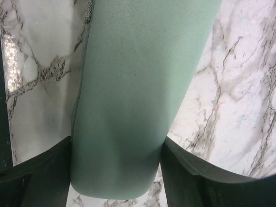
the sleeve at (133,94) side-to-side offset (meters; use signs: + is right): 0.011
